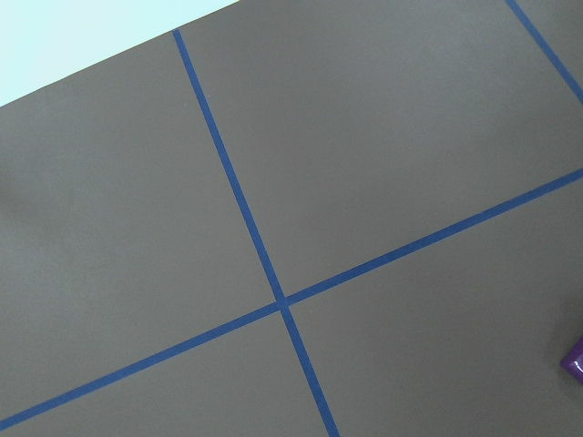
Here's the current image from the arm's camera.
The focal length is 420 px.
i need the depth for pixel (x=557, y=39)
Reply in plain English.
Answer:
I'd estimate 499 mm.
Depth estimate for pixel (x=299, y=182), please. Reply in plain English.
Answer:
Roughly 489 mm.
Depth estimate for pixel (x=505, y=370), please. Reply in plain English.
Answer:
I'd estimate 409 mm.
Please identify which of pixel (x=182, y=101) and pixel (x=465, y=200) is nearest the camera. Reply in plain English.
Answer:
Pixel (x=465, y=200) is closest.
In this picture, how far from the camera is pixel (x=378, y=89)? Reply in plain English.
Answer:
Estimated at 509 mm.
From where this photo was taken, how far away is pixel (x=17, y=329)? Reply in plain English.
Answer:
Pixel (x=17, y=329) sits about 481 mm away.
